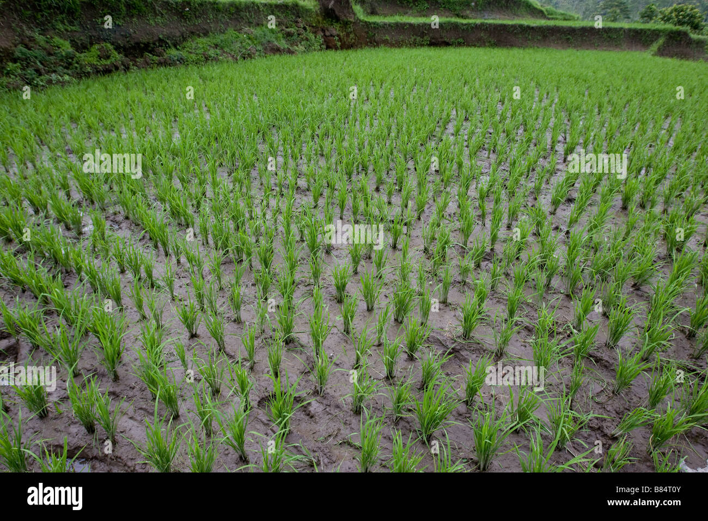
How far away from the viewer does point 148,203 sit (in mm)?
3049

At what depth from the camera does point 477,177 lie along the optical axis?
11.4 feet

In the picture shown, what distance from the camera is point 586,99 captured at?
20.6ft

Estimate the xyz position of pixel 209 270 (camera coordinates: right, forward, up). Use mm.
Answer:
(-985, 2459, -69)

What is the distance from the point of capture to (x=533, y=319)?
2148mm

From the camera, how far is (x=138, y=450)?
144 cm

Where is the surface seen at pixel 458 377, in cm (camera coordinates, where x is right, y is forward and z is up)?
(53, 183, -60)

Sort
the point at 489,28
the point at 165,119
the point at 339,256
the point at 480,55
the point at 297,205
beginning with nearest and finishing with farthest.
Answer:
1. the point at 339,256
2. the point at 297,205
3. the point at 165,119
4. the point at 480,55
5. the point at 489,28

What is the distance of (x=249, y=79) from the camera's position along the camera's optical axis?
6934 mm

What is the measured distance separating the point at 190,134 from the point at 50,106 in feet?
8.37

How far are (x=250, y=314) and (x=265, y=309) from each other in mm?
147

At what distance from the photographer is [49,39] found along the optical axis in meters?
6.74

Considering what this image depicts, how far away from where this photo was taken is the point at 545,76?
321 inches

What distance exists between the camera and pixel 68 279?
2307mm

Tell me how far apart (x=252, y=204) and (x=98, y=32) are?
25.2ft

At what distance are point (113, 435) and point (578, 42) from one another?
23422 millimetres

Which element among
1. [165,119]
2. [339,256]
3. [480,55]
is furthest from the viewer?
[480,55]

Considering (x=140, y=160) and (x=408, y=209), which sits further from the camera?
(x=140, y=160)

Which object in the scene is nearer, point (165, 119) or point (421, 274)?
point (421, 274)

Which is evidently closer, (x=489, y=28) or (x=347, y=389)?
(x=347, y=389)

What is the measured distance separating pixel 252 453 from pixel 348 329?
0.80 m

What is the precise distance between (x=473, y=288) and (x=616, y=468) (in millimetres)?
1196
